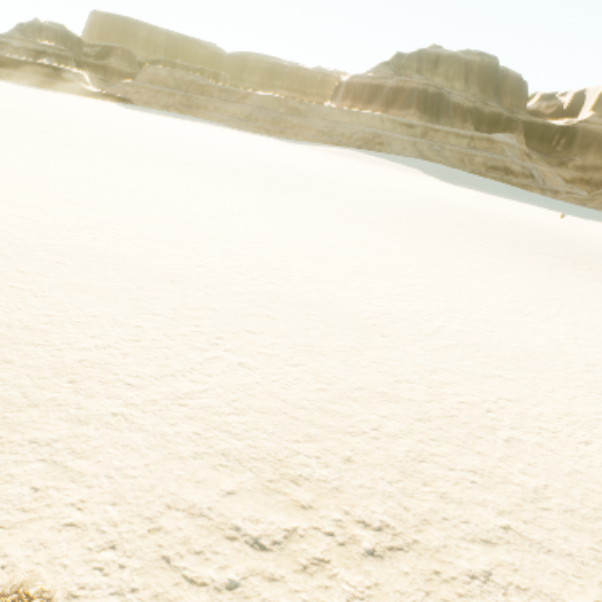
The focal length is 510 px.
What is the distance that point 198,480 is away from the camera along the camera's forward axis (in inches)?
181

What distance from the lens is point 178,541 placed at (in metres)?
3.97

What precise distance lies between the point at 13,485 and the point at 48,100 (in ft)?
220

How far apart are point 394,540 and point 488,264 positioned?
48.3ft

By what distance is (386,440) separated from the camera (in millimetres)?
6033

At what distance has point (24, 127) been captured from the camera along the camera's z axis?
83.7 feet

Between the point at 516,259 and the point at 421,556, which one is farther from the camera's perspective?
the point at 516,259

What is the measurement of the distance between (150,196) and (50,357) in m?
10.8

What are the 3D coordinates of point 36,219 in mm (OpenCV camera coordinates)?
(-5748, -1765, 10376)

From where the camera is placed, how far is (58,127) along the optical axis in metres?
29.4

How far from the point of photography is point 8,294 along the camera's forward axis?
680cm

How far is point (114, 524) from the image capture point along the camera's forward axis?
3.93 meters

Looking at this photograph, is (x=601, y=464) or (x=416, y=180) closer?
(x=601, y=464)

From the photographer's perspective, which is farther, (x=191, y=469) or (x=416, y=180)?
(x=416, y=180)

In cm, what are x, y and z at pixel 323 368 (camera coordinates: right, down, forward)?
(26, 86, 728)

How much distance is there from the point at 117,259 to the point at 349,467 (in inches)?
236

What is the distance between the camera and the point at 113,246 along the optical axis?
32.6 ft

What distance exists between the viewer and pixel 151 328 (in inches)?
276

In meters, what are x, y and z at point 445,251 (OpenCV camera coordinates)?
(4.88, -1.85, 18.43)

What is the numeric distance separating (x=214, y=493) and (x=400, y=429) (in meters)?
2.59

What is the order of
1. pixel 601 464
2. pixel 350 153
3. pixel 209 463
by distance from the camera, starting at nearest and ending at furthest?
1. pixel 209 463
2. pixel 601 464
3. pixel 350 153

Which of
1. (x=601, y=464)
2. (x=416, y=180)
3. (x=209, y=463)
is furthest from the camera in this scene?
(x=416, y=180)

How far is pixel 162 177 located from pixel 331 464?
16966 mm
